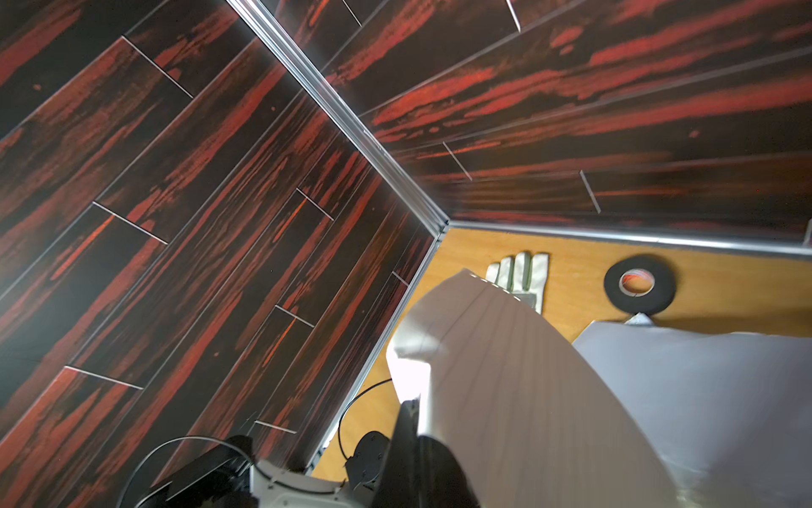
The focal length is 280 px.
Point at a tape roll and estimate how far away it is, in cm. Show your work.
Pixel: (647, 299)
Edge pixels: (630, 257), (651, 314)
Apparent span = √((651 − 630)² + (314 − 257)²) = 61 px
Actual span ≈ 9.2 cm
Distance from the camera = focal length × actual span / apparent span = 280 × 9.2 / 61 = 42.2 cm
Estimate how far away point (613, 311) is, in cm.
44.6
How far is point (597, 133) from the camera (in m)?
0.374
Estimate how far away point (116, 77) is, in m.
0.466
